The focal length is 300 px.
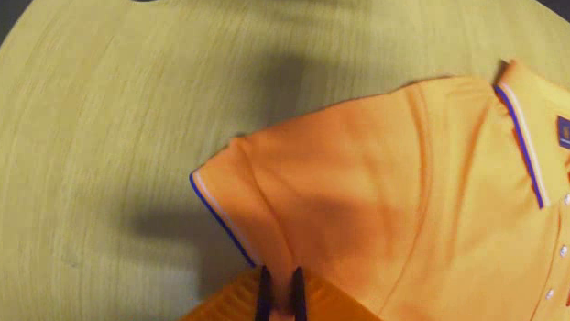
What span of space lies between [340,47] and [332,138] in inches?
2.84

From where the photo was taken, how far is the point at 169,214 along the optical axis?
0.15 meters

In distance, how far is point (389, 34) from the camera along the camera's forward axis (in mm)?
179

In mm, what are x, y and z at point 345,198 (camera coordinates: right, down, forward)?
(32, 23, 151)

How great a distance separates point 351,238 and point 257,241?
4.9 centimetres

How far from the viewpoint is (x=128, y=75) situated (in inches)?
6.51

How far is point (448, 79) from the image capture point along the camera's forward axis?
0.17 metres

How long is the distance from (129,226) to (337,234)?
4.64 inches

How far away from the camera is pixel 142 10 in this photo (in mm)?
174

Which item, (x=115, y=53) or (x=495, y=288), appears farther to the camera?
(x=115, y=53)

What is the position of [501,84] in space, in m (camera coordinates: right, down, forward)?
(0.162, -0.062, 0.167)

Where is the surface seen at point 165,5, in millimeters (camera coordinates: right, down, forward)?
(-88, -129, 176)

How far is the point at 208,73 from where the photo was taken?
0.17 m

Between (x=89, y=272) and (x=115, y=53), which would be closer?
(x=89, y=272)

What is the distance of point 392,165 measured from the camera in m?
0.16

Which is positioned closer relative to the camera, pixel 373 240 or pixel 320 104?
pixel 373 240

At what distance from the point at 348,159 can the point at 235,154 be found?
0.06m

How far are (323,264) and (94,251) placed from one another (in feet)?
0.45

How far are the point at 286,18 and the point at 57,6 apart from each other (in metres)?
0.22

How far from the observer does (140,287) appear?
0.14 m

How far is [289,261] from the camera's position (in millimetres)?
141
